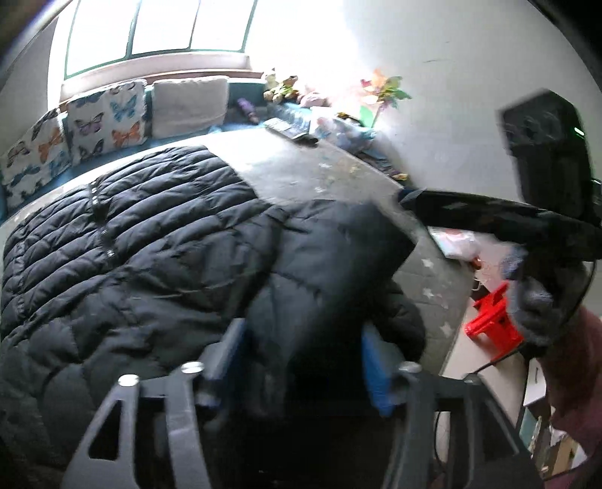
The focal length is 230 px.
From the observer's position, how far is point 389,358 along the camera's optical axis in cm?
8.0

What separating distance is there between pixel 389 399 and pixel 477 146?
1769mm

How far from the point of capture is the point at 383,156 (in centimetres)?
171.3

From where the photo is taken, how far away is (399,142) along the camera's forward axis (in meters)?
1.55

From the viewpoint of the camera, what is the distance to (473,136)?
1.09 m

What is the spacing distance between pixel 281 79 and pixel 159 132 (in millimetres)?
1528

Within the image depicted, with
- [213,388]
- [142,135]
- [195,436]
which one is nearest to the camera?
[195,436]

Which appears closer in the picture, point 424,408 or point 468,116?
point 424,408

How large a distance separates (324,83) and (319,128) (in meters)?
0.65

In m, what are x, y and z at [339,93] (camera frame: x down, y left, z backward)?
(-1.555, -0.374, -1.765)

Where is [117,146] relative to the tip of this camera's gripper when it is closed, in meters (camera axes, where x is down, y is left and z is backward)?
(-0.968, 1.511, -1.181)

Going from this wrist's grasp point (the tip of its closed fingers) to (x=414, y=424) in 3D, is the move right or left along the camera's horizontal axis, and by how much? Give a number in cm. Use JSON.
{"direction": "right", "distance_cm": 3.1}

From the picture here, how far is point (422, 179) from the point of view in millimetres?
1561

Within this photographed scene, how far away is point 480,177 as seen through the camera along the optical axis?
1184 millimetres

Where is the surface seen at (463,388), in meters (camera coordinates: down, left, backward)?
(0.046, -0.059, -0.058)

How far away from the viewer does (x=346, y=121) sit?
1603mm

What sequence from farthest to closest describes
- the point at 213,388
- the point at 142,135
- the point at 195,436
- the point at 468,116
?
1. the point at 142,135
2. the point at 468,116
3. the point at 213,388
4. the point at 195,436

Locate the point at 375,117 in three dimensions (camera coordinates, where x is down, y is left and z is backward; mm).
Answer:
(-1147, -614, -1568)

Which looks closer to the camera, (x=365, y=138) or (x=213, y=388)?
(x=213, y=388)

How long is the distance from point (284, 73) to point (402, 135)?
1673 millimetres

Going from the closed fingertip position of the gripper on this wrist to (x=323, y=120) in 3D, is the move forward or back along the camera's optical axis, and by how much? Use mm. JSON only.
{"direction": "forward", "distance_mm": 1549}

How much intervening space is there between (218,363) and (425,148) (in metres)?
1.88

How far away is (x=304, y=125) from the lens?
185.9cm

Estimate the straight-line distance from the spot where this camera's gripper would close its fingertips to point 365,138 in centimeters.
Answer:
178.4

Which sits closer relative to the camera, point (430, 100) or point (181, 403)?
point (181, 403)

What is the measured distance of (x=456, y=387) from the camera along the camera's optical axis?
60 millimetres

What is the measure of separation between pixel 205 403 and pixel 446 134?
6.076 ft
